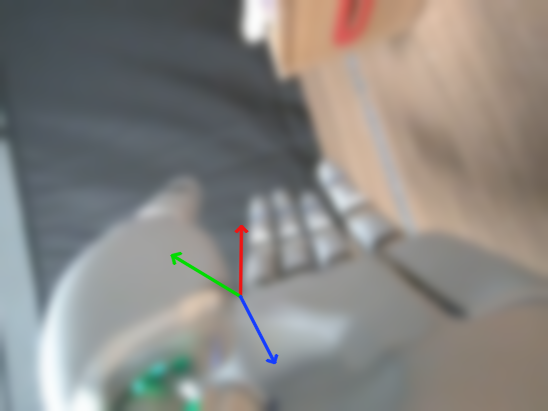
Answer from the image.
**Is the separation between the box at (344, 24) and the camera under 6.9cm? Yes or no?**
no

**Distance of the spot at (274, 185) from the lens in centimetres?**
Roughly 56cm from the viewpoint.

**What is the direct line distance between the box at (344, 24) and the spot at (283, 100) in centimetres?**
43cm or so.

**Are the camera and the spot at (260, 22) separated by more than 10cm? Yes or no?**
yes

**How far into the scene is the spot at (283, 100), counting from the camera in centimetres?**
About 58cm from the camera.

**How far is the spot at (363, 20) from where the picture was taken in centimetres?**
It's 17cm away.

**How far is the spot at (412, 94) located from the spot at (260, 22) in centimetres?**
Just about 12cm.

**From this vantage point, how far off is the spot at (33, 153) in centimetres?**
Roughly 53cm.

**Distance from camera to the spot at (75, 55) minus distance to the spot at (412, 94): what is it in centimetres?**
Roughly 35cm farther from the camera.

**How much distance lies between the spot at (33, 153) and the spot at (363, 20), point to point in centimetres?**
I'd say 71cm.

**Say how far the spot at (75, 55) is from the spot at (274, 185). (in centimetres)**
I'd say 53cm.

